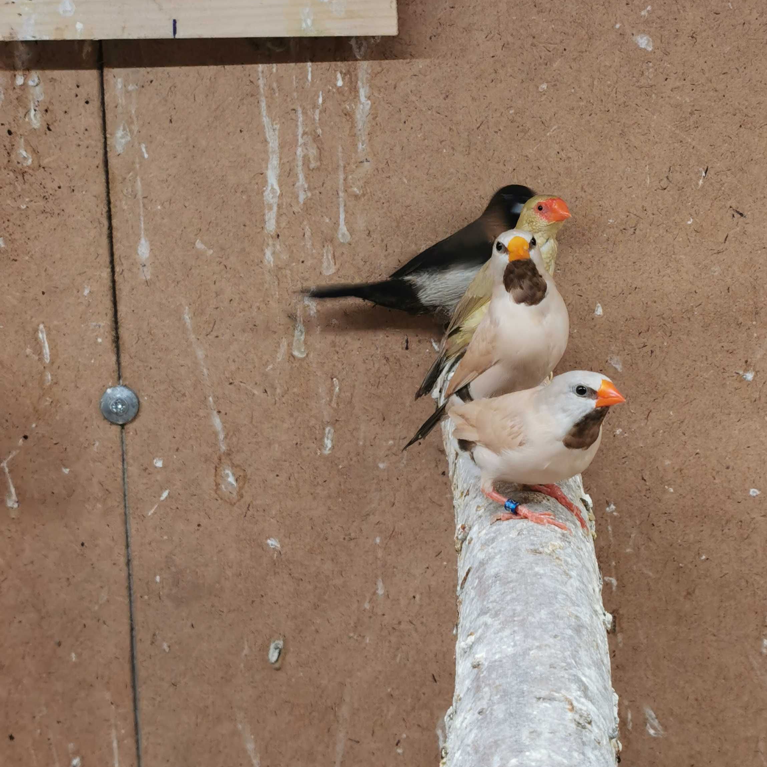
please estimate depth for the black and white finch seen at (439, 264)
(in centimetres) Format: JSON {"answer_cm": 78.8}
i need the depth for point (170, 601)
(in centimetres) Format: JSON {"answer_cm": 84.9}
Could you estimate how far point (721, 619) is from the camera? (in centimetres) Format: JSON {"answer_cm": 84.9}
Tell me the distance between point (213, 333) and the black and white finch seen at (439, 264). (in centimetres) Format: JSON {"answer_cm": 14.7}
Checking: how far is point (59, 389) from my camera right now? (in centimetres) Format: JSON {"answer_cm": 83.4}
